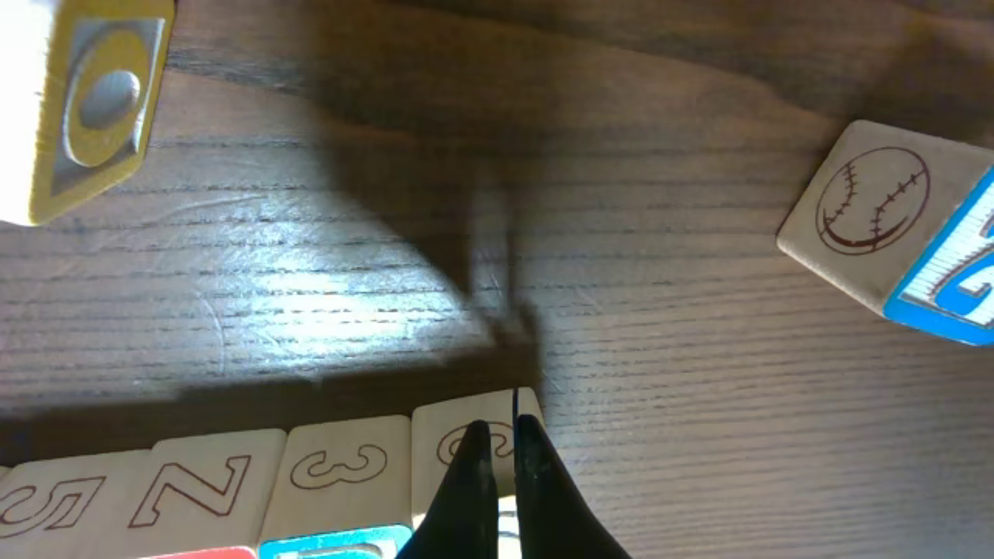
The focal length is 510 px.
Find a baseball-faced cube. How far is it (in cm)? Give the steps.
Location: (878, 210)
Endpoints: (879, 314), (920, 134)
Apparent size = √((920 − 879)² + (314 − 134)²) = 185 px
Physical size ≈ 3.2 cm
Depth = focal length × physical size / apparent size = 510 × 3.2 / 185 = 8.8 cm
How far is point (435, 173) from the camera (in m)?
0.096
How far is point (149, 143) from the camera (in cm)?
8.7
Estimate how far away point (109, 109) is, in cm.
7.0
